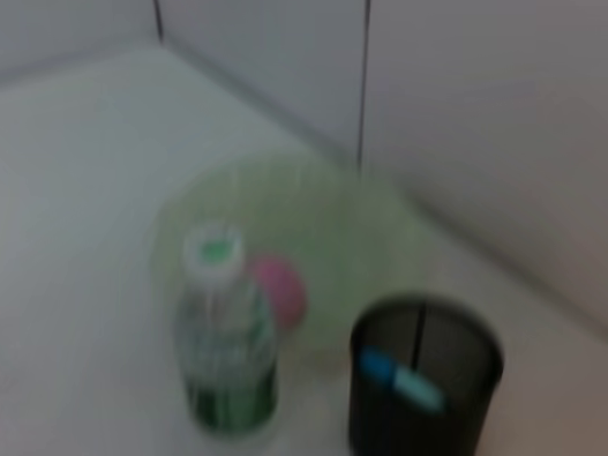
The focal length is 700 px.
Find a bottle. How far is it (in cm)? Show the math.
Pixel: (224, 346)
Endpoints: (173, 335), (274, 323)
Size in pixels = sqrt((274 - 173)^2 + (335 - 323)^2) = 102 px
Real size: about 6.3 cm
Depth = focal length * real size / size in pixels = 700 * 6.3 / 102 = 43.2 cm
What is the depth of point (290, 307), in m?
0.492
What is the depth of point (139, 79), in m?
0.823
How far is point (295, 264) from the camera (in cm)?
56.2
